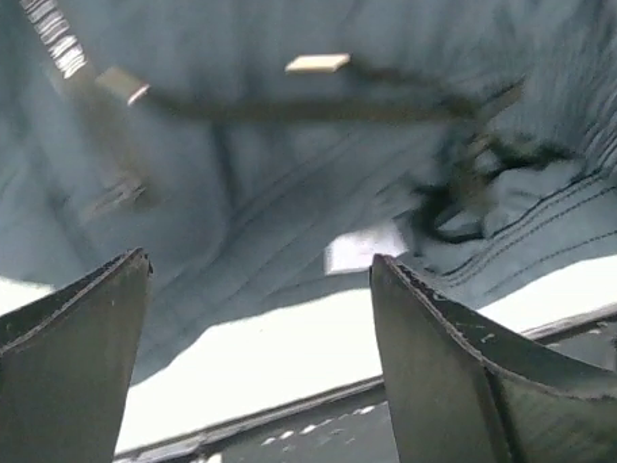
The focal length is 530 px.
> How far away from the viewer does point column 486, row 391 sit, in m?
Somewhere near 0.068 m.
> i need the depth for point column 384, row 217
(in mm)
I'd say 257 mm.
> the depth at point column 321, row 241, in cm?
24.1 cm or so.
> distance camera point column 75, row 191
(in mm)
194 mm or so.
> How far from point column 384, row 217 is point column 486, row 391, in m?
About 0.191 m.
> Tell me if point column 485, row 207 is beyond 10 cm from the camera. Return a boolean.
True
